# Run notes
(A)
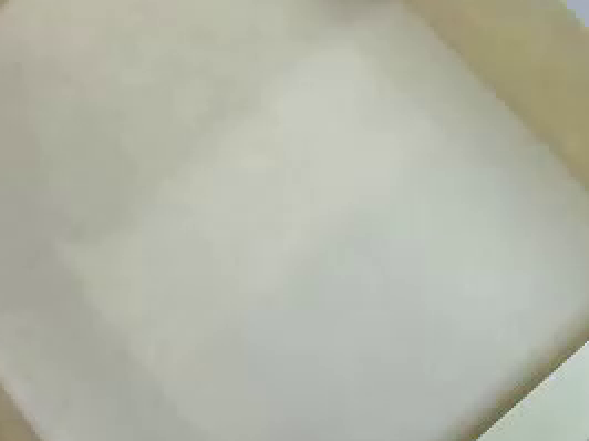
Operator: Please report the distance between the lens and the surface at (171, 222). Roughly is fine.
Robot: 0.26 m.
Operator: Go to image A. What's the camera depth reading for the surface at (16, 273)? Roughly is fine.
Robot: 0.27 m.
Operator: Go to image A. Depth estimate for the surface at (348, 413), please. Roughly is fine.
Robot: 0.23 m.
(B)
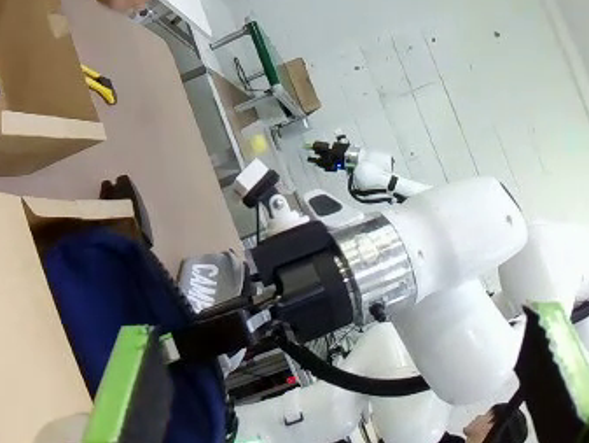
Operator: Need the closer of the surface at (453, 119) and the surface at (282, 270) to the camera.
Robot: The surface at (282, 270).
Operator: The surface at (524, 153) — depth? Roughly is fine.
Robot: 3.41 m.
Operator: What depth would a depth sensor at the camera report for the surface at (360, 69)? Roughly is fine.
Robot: 3.43 m.
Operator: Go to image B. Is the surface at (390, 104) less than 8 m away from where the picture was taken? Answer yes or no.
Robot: Yes.
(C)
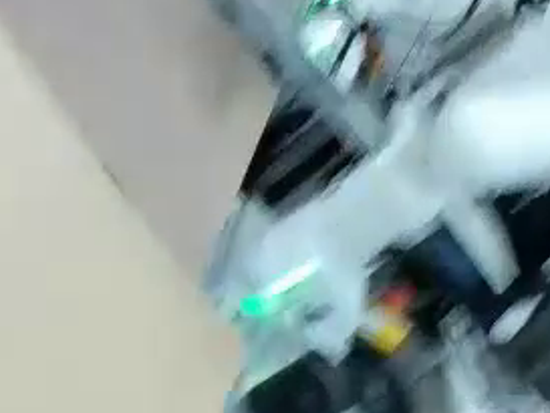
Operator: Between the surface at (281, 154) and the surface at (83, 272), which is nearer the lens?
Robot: The surface at (83, 272).
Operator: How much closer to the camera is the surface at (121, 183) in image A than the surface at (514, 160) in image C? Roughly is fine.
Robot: 0.58 m.
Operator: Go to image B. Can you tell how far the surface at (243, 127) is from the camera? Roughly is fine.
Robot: 2.27 m.
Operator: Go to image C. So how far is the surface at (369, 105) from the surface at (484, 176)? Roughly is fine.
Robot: 1.31 m.
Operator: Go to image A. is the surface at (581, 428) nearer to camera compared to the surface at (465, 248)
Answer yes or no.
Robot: Yes.
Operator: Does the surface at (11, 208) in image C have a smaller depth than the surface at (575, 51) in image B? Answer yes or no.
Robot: Yes.
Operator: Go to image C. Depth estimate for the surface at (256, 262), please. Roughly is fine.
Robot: 0.97 m.
